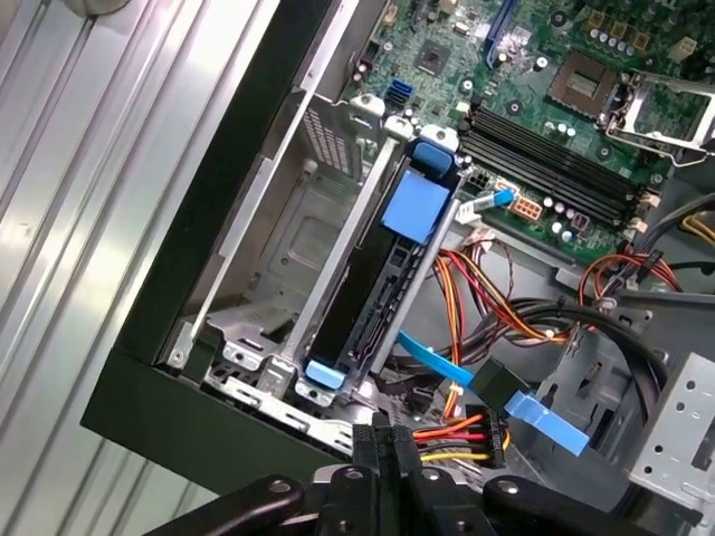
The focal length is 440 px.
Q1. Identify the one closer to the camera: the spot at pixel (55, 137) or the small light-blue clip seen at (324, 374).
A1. the small light-blue clip seen at (324, 374)

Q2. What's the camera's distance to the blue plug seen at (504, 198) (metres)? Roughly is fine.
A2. about 0.29m

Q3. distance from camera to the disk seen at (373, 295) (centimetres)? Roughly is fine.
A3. about 20cm

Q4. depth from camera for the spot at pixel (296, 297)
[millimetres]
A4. about 348mm

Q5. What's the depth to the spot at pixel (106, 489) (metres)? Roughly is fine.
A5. about 0.36m

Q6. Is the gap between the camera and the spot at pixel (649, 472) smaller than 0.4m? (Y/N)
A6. Y

